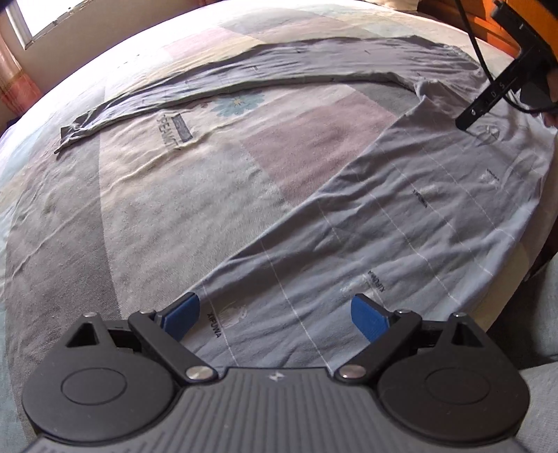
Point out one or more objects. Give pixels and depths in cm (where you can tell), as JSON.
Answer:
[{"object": "window", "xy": [27, 21]}, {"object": "pastel patchwork bedsheet", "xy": [174, 208], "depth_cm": 22.0}, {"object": "wooden headboard", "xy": [488, 31]}]

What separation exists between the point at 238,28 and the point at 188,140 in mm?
469

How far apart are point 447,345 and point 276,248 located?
136 millimetres

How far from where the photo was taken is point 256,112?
27.9cm

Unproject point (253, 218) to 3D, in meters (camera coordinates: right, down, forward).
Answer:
(-0.019, -0.014, 0.205)

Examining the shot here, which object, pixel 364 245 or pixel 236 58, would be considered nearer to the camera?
pixel 364 245

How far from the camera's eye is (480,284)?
0.499ft

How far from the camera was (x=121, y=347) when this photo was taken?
78 mm

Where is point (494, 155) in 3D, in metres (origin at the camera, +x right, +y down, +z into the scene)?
(0.247, -0.092, 0.210)

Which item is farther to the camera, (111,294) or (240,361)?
(111,294)

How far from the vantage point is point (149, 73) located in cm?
41.2

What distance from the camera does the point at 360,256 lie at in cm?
17.8

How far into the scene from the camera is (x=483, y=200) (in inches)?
7.28

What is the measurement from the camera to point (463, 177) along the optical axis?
20.0cm

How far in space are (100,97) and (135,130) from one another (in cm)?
26.7

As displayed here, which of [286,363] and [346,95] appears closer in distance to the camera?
[286,363]

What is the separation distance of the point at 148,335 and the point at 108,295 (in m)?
0.151

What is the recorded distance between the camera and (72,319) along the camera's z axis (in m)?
0.175
